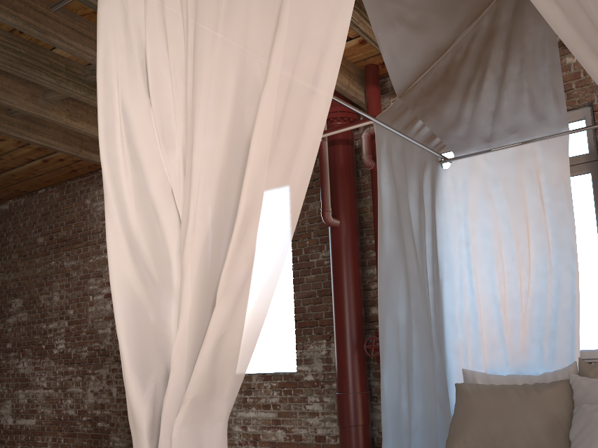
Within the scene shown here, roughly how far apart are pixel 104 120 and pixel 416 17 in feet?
5.09

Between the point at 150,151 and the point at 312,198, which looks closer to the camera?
the point at 150,151

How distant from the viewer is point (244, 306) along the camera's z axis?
1345mm

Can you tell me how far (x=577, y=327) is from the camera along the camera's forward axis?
117 inches

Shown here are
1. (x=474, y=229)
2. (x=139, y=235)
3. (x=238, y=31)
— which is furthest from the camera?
(x=474, y=229)

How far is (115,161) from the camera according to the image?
1.56 m

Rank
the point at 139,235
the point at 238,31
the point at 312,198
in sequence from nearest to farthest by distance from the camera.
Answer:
the point at 238,31 < the point at 139,235 < the point at 312,198

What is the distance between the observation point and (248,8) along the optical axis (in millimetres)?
1411

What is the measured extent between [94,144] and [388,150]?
443 cm

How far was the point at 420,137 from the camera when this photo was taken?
324cm

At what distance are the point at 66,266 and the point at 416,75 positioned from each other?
6.22 m

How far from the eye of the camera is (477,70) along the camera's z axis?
2.87 meters

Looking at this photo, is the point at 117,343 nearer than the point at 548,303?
No

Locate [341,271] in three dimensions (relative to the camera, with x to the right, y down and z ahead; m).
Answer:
(0.34, 0.39, 4.99)

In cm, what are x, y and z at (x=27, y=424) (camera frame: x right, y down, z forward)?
(-344, 256, 794)

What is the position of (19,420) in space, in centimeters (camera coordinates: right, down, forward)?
(-360, 254, 807)

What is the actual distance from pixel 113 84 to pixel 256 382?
4.54 m

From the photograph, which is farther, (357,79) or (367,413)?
(357,79)

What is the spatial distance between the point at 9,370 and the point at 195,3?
8.14 meters

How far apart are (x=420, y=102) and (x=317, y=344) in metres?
2.97

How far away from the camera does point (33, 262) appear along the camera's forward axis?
8.32 meters

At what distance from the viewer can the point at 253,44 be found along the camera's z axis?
1399 mm

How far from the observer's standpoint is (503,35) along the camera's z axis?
108 inches
